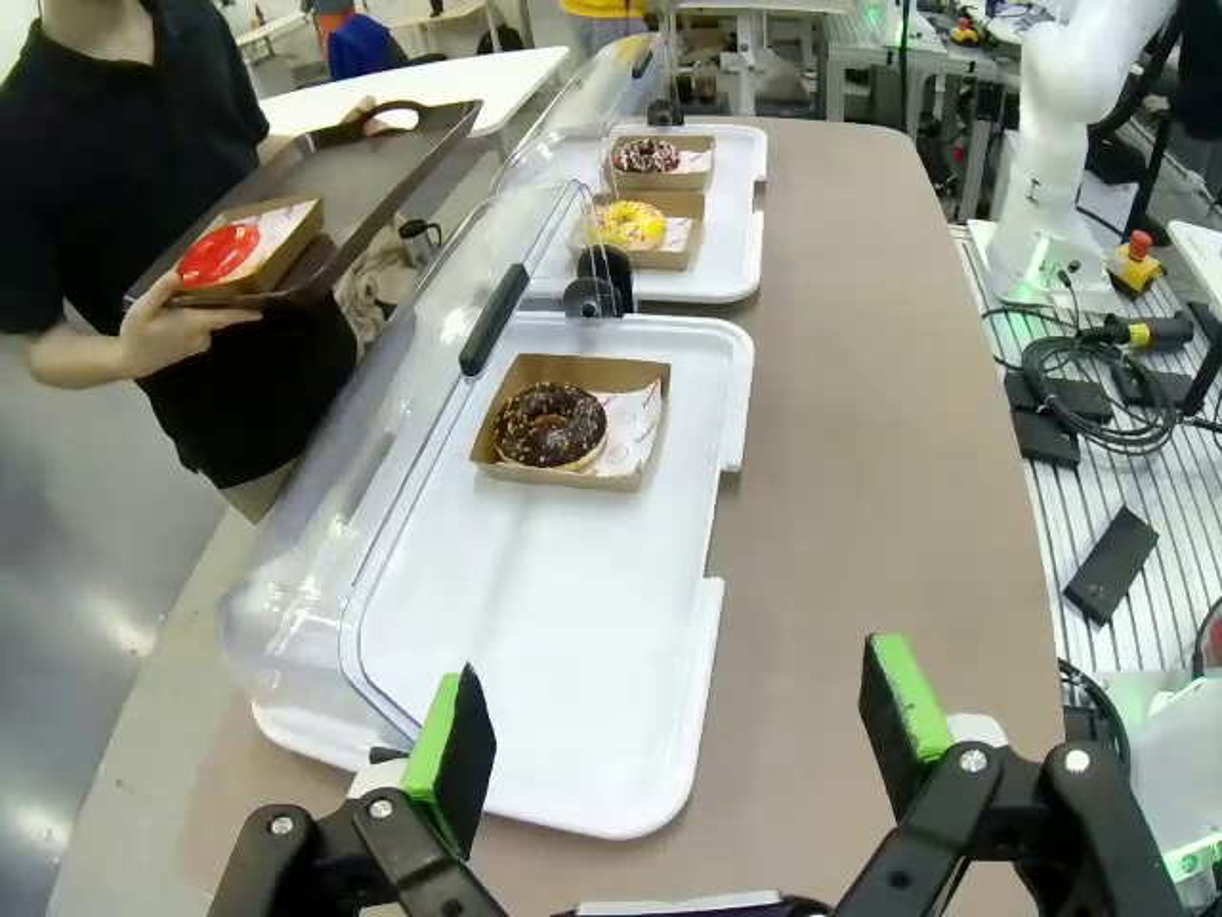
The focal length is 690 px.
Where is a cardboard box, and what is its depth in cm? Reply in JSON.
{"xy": [596, 373], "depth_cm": 60.4}
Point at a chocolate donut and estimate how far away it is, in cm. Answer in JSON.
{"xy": [554, 425], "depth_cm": 55.8}
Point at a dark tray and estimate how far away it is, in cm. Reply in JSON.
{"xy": [363, 176], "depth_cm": 64.7}
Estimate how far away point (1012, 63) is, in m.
1.736
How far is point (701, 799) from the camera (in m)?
0.384
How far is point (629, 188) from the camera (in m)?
0.849
